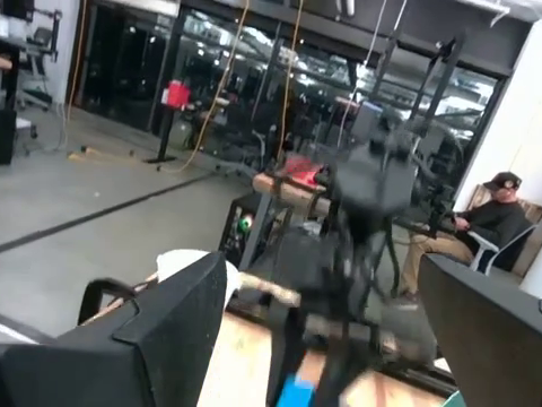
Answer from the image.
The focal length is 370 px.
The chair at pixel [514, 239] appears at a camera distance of 2.66 m.
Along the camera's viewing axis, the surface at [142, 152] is 5.04 m out.
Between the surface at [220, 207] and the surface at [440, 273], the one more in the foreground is the surface at [440, 273].
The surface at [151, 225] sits 3.10 m from the camera.
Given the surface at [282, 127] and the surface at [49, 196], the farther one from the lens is the surface at [282, 127].
